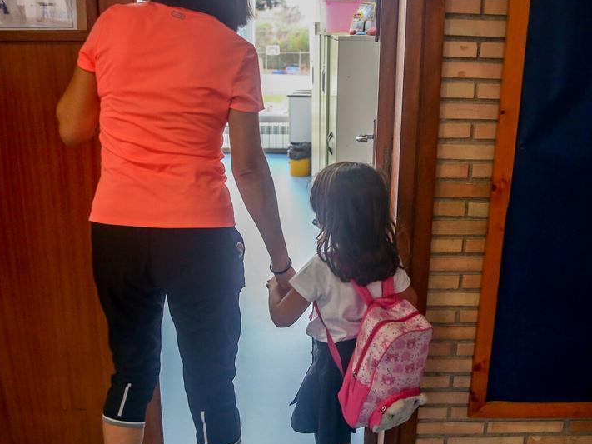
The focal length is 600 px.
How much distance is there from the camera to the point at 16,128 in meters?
1.80

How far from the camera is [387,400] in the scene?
1563 mm

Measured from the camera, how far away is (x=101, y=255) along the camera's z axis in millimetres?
1507

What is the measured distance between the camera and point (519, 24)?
5.04 feet

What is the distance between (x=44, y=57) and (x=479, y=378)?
160 cm

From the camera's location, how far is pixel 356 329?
1.67 meters

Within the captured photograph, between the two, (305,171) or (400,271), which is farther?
(305,171)

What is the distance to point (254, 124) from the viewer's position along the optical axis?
58.5 inches

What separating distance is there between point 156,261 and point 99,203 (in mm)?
204

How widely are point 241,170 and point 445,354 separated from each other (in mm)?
872

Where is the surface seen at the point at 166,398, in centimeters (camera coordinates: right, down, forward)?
(-54, 73, 254)

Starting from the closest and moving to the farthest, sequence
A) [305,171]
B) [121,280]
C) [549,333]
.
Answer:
[121,280], [549,333], [305,171]

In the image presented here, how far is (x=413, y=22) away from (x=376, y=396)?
98 centimetres

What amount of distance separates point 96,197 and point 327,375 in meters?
0.79

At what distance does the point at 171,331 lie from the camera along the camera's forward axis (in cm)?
320

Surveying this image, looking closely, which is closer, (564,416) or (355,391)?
(355,391)

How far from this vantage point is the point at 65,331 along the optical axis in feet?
6.51

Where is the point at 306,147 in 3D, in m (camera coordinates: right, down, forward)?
(0.12, -0.80, 6.48)

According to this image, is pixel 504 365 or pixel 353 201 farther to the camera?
pixel 504 365

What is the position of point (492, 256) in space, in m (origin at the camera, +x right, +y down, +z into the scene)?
(0.57, 0.10, 1.73)

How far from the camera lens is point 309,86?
7730mm

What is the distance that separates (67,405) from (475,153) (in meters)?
1.55

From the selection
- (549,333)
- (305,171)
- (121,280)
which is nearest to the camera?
(121,280)
